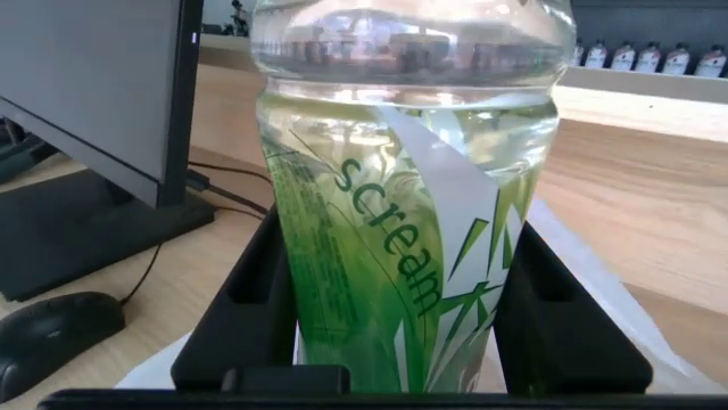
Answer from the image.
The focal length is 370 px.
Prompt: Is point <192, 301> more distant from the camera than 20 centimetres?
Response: yes

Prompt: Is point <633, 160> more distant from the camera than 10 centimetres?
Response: yes

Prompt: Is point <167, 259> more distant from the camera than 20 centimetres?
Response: yes

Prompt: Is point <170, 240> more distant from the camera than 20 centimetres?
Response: yes

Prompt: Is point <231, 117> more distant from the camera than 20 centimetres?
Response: yes

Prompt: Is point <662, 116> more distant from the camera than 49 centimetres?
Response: no

